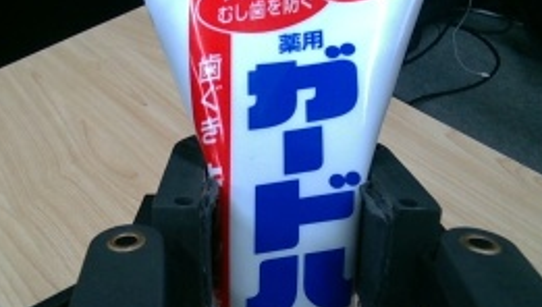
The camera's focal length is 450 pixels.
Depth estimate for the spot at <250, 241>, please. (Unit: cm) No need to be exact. about 8 cm
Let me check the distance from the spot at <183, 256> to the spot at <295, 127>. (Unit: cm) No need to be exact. about 3 cm
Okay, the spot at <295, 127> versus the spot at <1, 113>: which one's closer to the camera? the spot at <295, 127>
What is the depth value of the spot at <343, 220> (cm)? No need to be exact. about 9 cm
